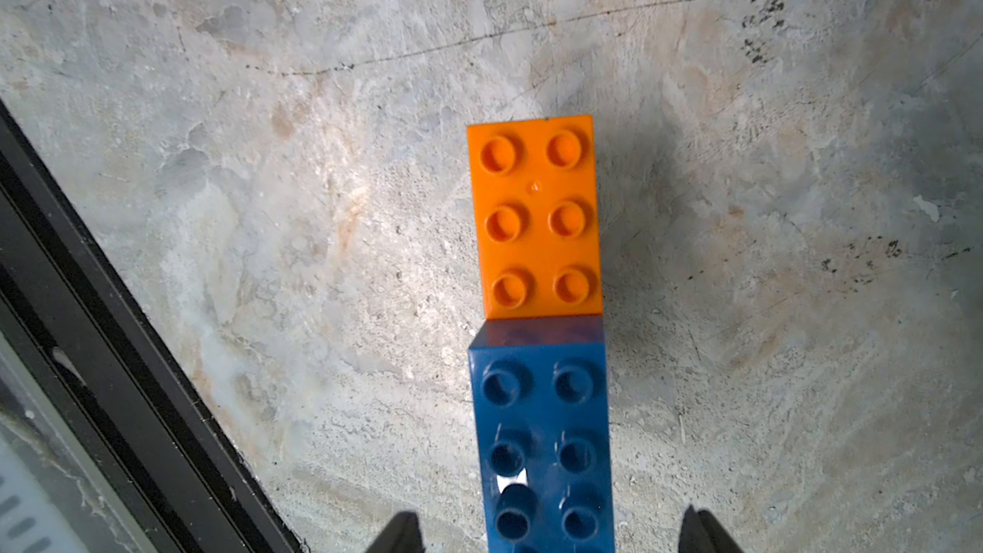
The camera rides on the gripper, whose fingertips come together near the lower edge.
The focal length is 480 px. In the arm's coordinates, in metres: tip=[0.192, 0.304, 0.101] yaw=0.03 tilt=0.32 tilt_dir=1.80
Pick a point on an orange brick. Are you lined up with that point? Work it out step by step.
Orange brick: pixel (536, 215)
Where the gripper would land: (545, 483)
Error right in the image ≈ -0.003 m
Error up in the image ≈ 0.058 m
Image right, in the arm's axes = (cos(yaw), sin(yaw)) = (cos(0.03), sin(0.03)) = (1.000, 0.030)
Image up, in the arm's axes = (-sin(yaw), cos(yaw)) = (-0.030, 1.000)
Move = error right × image right + error up × image up = -0.003 × (1.000, 0.030) + 0.058 × (-0.030, 1.000) = (-0.005, 0.058) m
Target = tip + move = (0.192, 0.304) + (-0.005, 0.058) = (0.187, 0.362) m
Length of the move = √((-0.005)² + 0.058²) = 0.058 m
Lined up (within 0.02 m)? 0.058 ≥ 0.02, so no
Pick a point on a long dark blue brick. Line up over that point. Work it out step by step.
Long dark blue brick: pixel (543, 435)
Where the gripper would land: (545, 483)
Error right in the image ≈ 0.000 m
Error up in the image ≈ 0.012 m
Image right, in the arm's axes = (cos(yaw), sin(yaw)) = (cos(0.03), sin(0.03)) = (1.000, 0.030)
Image up, in the arm's axes = (-sin(yaw), cos(yaw)) = (-0.030, 1.000)
Move = error right × image right + error up × image up = 0.000 × (1.000, 0.030) + 0.012 × (-0.030, 1.000) = (0.000, 0.012) m
Target = tip + move = (0.192, 0.304) + (0.000, 0.012) = (0.192, 0.316) m
Length of the move = √(0.000² + 0.012²) = 0.012 m
Lined up before the move (within 0.02 m)? 0.012 < 0.02, so yes
